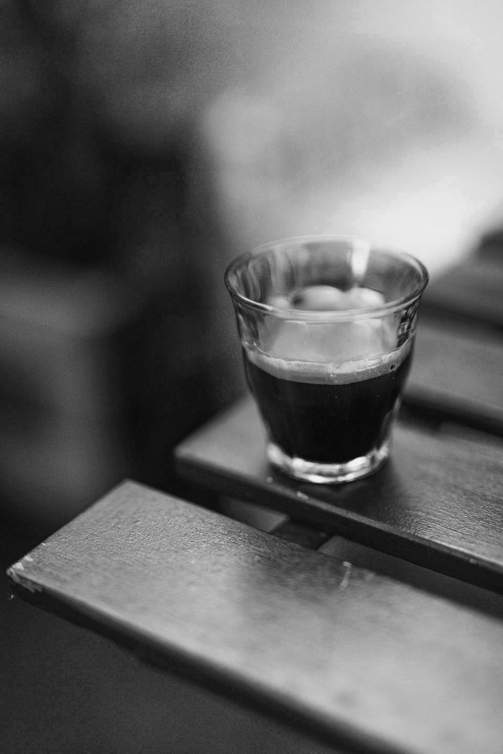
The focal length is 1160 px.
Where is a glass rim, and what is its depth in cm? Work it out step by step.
Position in the image: (326, 314)
Opposite edges: (224, 279), (426, 285)
Apparent size = √((426 - 224)² + (285 - 279)²) = 202 px
Real size ≈ 6.2 cm
Depth = focal length · real size / apparent size = 1160 · 6.2 / 202 = 35.6 cm
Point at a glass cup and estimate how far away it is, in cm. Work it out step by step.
Position in the image: (327, 350)
Opposite edges: (323, 237), (332, 481)
Apparent size = √((332 - 323)² + (481 - 237)²) = 244 px
Real size ≈ 7.9 cm
Depth = focal length · real size / apparent size = 1160 · 7.9 / 244 = 37.6 cm
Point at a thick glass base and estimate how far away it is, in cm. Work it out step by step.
Position in the image: (329, 468)
Opposite edges: (273, 465), (381, 465)
Apparent size = 381 - 273 = 108 px
Real size ≈ 3.6 cm
Depth = focal length · real size / apparent size = 1160 · 3.6 / 108 = 38.7 cm
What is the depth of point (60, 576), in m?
0.331
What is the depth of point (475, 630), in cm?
31.1
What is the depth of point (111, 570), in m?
0.332
